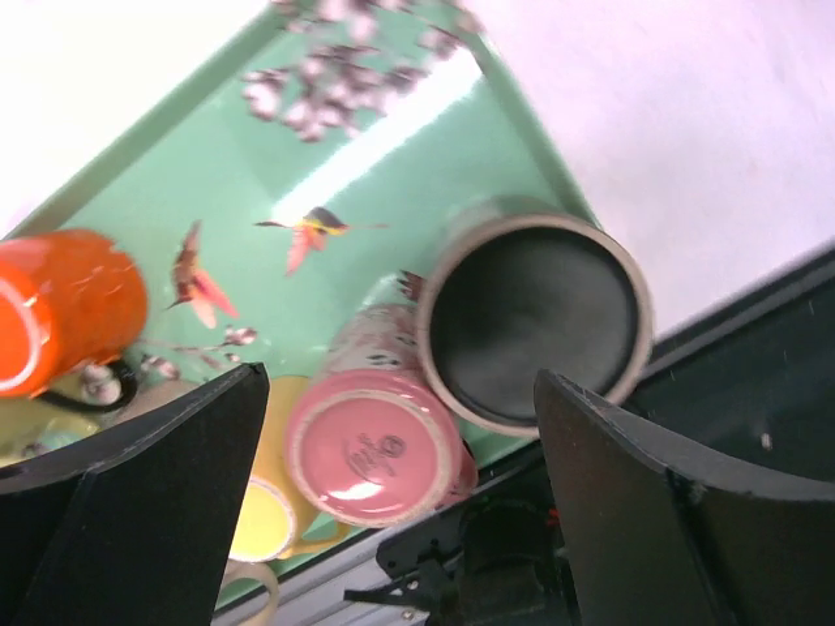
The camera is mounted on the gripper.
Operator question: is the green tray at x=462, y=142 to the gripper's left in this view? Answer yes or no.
no
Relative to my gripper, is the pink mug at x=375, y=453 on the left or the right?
Left, no doubt.
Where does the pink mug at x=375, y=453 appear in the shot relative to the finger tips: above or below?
The pink mug at x=375, y=453 appears below the finger tips in the shot.
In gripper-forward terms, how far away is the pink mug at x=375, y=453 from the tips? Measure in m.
Close to 0.023m.
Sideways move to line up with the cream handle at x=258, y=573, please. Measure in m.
Best guess: 0.113m left.
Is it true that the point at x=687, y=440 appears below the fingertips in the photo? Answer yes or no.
Yes.
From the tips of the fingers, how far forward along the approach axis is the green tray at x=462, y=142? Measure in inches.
Around 7.7in forward.
